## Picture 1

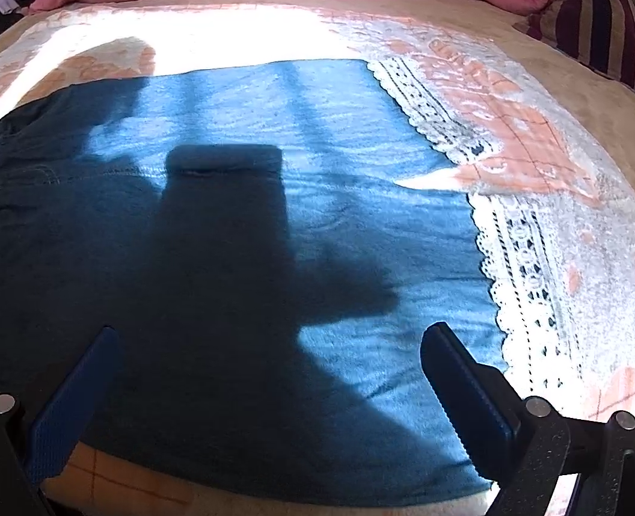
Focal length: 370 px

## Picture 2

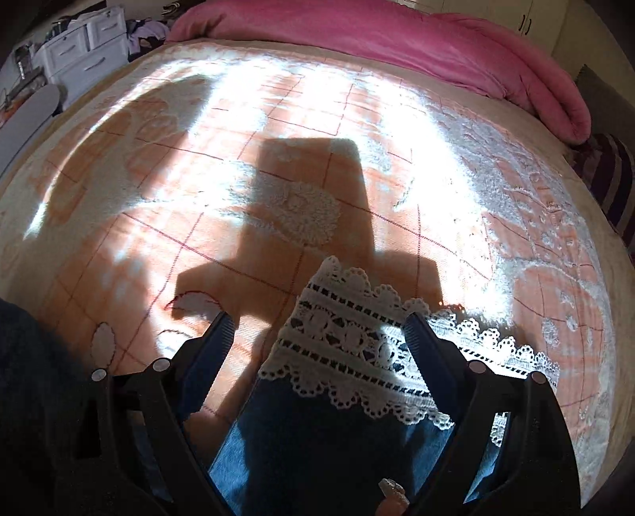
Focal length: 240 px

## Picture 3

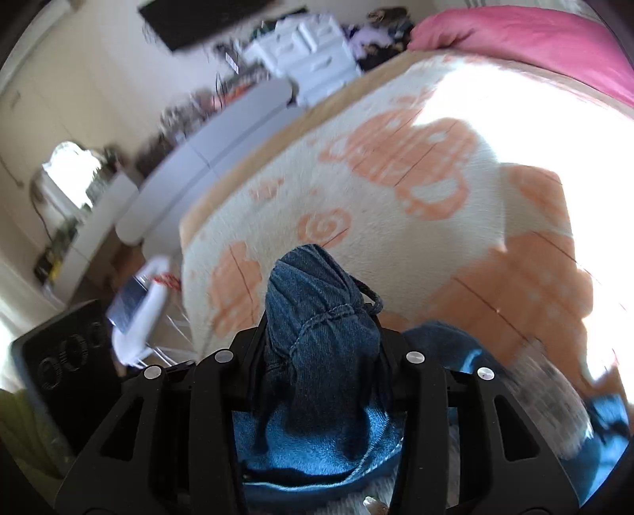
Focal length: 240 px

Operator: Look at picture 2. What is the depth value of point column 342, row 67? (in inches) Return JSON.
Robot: {"result_in": 13.3}
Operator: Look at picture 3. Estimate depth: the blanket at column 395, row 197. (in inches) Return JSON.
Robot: {"result_in": 9.2}
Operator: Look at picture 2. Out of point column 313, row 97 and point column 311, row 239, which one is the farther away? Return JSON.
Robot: {"result": "point column 313, row 97"}
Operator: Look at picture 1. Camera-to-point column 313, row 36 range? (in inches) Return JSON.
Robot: {"result_in": 19.0}
